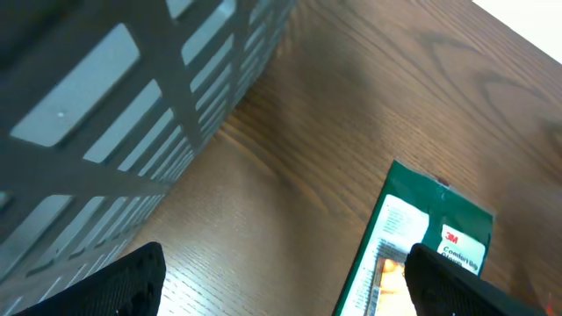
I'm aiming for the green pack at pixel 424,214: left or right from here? right
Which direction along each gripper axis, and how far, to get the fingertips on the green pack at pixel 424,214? 151 millimetres right, then 114 millimetres down, then 175 millimetres forward
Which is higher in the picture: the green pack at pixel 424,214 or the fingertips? the green pack at pixel 424,214
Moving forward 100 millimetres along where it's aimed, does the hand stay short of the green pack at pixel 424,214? yes
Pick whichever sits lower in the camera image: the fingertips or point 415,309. point 415,309
